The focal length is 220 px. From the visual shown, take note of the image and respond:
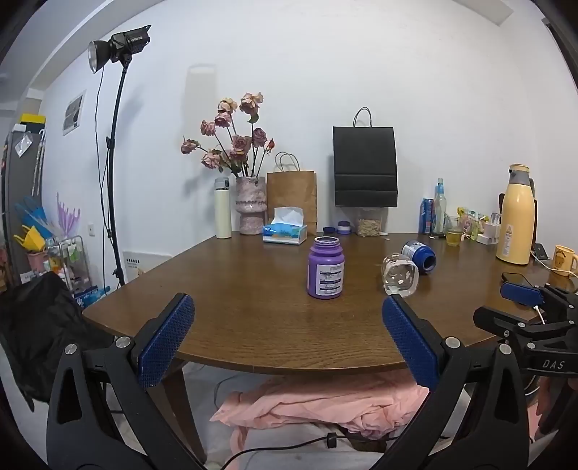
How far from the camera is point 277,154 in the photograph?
94.6 cm

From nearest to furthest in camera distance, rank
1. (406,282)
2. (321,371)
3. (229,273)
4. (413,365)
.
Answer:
(413,365)
(321,371)
(406,282)
(229,273)

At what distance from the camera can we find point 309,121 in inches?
35.62

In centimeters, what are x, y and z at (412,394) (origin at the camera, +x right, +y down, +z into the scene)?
(19.7, 26.0, 23.7)

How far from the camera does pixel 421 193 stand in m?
0.904

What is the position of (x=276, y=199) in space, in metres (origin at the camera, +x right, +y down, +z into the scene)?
(-0.044, -0.129, 0.932)

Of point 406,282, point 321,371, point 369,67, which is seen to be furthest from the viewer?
point 369,67

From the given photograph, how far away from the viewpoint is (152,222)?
3.526ft

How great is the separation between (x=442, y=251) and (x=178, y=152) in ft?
4.052

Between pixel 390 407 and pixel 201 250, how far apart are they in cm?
64.9

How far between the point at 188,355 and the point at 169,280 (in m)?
0.254

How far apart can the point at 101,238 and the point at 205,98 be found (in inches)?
45.16

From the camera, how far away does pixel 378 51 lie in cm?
79.2

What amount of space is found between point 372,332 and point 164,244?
1.143 m

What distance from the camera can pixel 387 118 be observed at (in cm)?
85.8

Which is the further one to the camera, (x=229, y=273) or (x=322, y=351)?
(x=229, y=273)

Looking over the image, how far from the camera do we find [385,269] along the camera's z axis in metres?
0.359

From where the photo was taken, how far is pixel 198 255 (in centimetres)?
61.2

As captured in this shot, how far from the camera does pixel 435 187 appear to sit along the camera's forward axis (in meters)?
0.888

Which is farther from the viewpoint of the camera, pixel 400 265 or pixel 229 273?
pixel 229 273

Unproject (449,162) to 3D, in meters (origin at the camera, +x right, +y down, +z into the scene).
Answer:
(0.804, -0.335, 0.852)

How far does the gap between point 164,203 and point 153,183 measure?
137 mm
